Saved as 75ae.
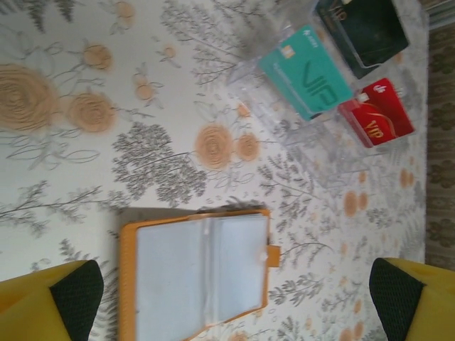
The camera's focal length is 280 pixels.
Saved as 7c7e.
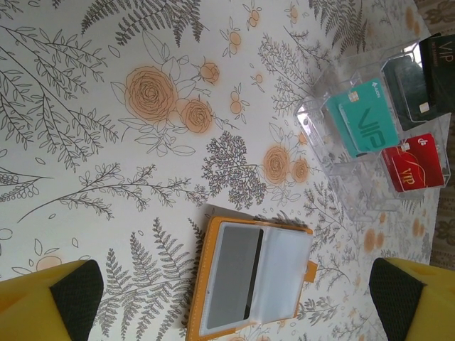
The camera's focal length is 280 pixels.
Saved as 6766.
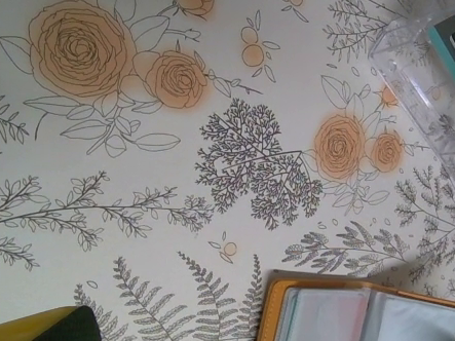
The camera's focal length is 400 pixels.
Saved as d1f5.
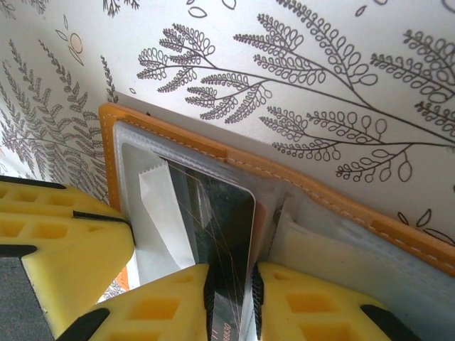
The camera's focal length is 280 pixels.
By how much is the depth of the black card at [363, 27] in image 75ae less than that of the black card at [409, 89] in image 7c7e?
4.4 cm
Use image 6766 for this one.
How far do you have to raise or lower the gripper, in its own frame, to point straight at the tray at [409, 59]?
up: 2.6 cm
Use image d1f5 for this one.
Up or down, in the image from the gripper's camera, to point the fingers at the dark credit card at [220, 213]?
up
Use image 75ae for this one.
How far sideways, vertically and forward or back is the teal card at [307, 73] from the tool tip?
right: 7.1 cm; up: 4.2 cm; forward: 20.6 cm
